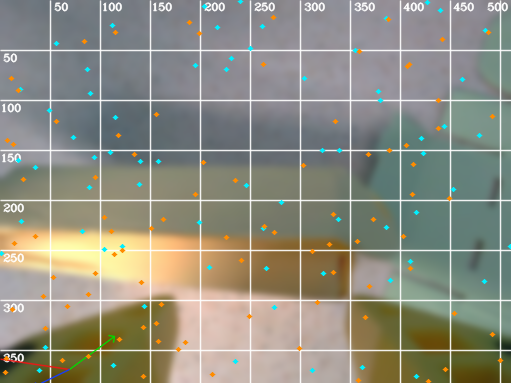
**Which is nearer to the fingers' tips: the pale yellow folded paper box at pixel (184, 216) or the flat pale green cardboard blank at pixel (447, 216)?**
pale yellow folded paper box

